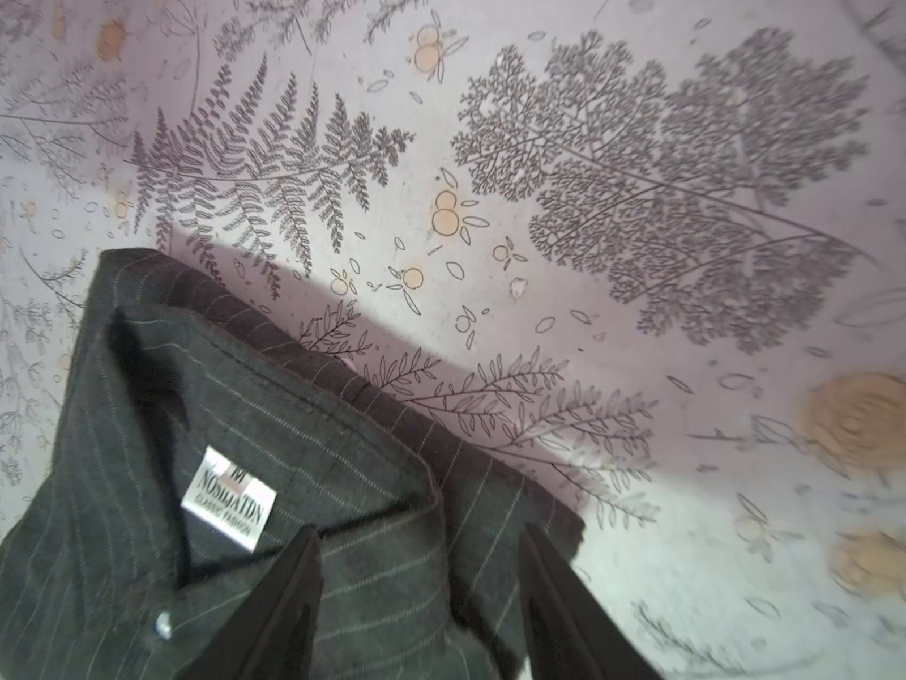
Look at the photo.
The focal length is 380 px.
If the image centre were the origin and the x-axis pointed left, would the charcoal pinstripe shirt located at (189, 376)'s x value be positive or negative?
positive
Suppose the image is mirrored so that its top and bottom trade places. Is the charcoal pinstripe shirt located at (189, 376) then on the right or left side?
left
